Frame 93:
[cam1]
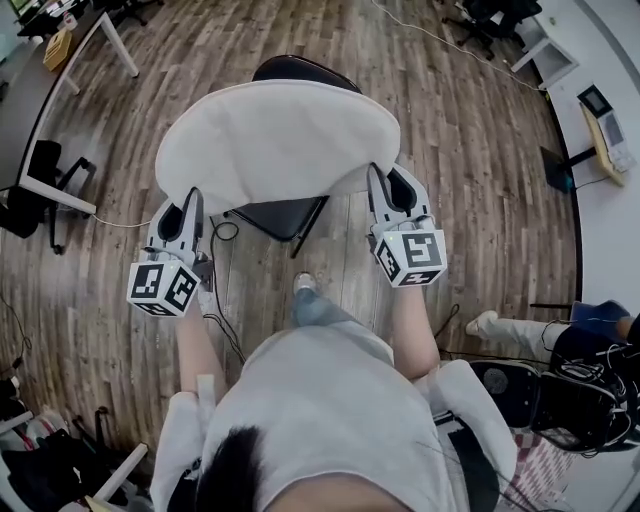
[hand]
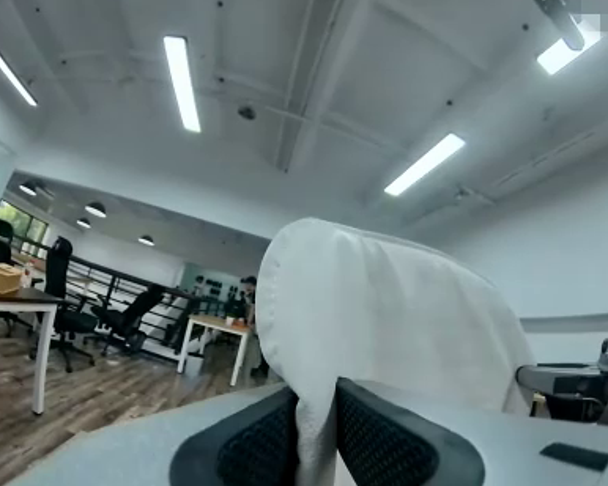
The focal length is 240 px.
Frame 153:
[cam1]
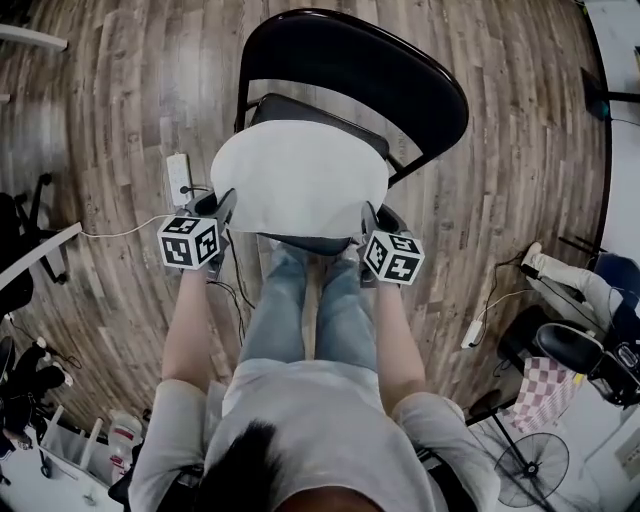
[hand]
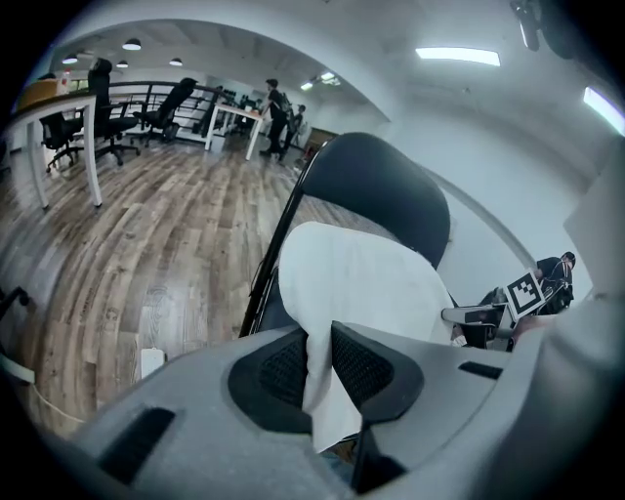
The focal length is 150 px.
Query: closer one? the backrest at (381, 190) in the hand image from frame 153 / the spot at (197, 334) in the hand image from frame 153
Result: The backrest at (381, 190) in the hand image from frame 153.
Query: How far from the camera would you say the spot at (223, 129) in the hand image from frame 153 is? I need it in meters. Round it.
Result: 1.9 m.
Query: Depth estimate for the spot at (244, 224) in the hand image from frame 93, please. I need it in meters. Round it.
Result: 2.7 m.
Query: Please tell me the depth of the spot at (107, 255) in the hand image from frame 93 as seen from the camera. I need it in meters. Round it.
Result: 3.7 m.
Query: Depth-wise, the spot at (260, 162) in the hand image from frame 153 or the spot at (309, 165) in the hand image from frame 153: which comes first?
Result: The spot at (309, 165) in the hand image from frame 153.
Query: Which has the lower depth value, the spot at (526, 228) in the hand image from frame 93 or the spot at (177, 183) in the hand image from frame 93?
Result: The spot at (526, 228) in the hand image from frame 93.
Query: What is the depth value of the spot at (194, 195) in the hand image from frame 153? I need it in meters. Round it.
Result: 0.8 m.
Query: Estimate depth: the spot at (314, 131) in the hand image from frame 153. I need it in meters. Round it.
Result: 3.7 m.
